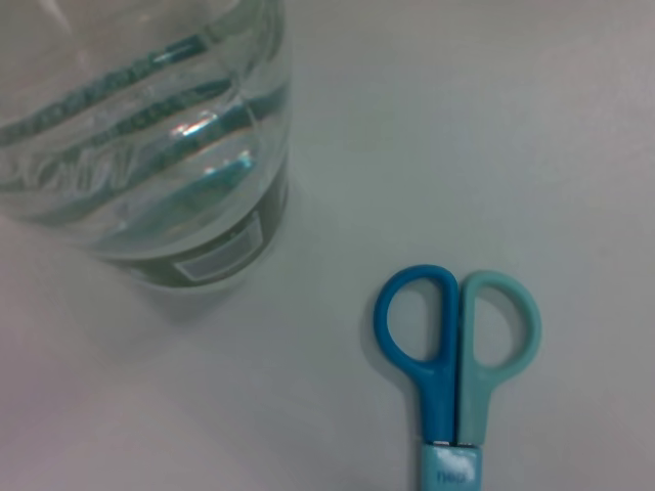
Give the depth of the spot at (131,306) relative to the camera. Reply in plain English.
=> That's 20.0 centimeters.
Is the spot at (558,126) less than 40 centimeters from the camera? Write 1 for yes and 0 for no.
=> 1
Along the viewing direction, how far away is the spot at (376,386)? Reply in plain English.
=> Around 20.0 centimeters.
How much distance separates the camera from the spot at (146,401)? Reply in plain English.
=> I'd say 19.5 centimeters.
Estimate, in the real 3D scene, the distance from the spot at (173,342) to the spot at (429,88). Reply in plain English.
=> Straight line: 12.2 centimeters.
